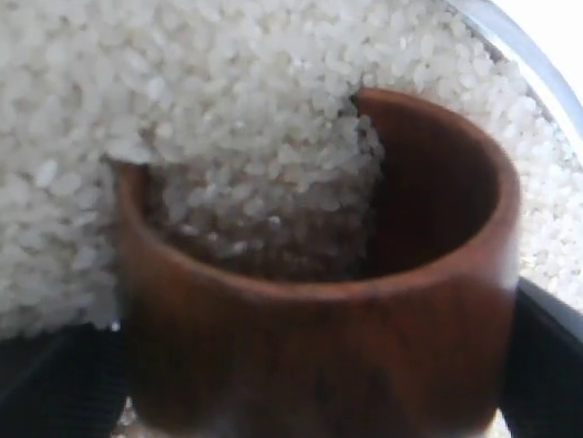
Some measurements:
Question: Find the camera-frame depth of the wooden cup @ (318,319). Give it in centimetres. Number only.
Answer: 6.9

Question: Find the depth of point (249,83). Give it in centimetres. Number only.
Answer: 10.3

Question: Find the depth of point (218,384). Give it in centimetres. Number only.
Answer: 7.6

